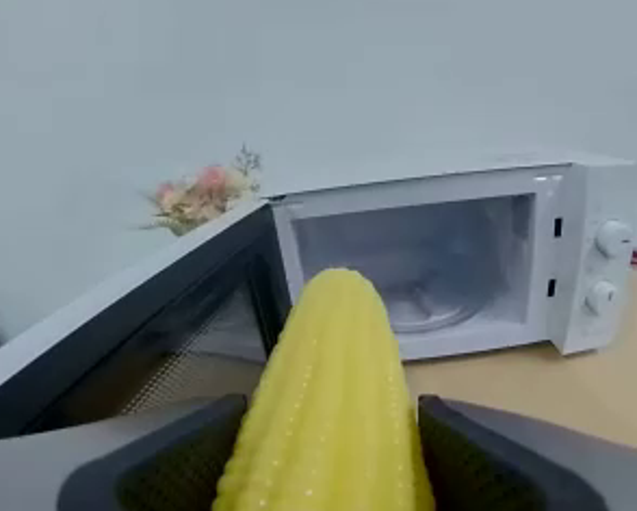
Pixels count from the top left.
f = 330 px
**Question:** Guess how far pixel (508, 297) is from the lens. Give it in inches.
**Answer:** 16.5 in

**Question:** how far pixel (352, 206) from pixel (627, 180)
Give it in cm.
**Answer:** 30.8 cm

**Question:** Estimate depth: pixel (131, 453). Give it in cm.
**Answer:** 6.8 cm

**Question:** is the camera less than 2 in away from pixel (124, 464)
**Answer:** No

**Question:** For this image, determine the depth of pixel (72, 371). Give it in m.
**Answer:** 0.121 m

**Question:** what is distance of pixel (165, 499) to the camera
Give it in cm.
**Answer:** 7.1 cm

